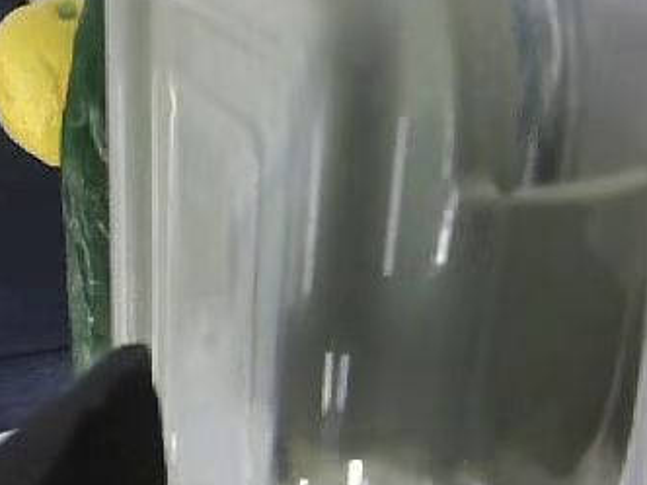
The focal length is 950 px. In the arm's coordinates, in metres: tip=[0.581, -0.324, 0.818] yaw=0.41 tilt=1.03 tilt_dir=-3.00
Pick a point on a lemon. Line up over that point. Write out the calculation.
Lemon: at (32, 41)
Going straight down, the gripper lands at: (427, 406)
Gap right in the image ~ -0.248 m
Gap up in the image ~ 0.039 m
Image right, in the arm's axes = (cos(yaw), sin(yaw)) = (cos(0.41), sin(0.41)) = (0.917, 0.399)
Image up, in the arm's axes = (-sin(yaw), cos(yaw)) = (-0.399, 0.917)
Move = gap right * image right + gap up * image up = -0.248 * (0.917, 0.399) + 0.039 * (-0.399, 0.917) = (-0.243, -0.063) m
Target = tip + move = (0.581, -0.324) + (-0.243, -0.063) = (0.338, -0.387) m
Distance to move = sqrt((-0.243)**2 + (-0.063)**2) = 0.251 m
Lined up before the move (within 0.02 m)? 0.251 >= 0.02, so no
